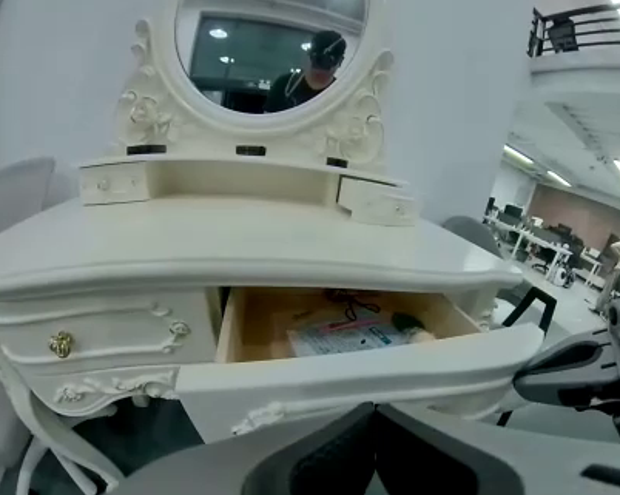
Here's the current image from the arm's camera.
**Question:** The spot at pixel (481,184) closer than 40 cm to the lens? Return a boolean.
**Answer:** false

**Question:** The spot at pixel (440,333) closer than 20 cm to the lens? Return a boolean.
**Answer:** false

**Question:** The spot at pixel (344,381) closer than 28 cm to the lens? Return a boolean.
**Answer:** true

